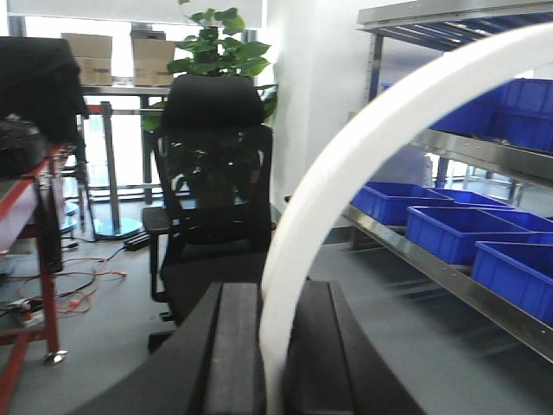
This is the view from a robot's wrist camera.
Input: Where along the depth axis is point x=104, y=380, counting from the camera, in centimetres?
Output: 155.8 centimetres
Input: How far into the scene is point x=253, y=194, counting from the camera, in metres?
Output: 1.735 metres
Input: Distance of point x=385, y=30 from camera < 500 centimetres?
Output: yes
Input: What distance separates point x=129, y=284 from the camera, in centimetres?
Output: 218.2 centimetres
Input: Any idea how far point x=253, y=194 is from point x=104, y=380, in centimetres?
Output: 87.9 centimetres
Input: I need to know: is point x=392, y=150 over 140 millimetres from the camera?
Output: no
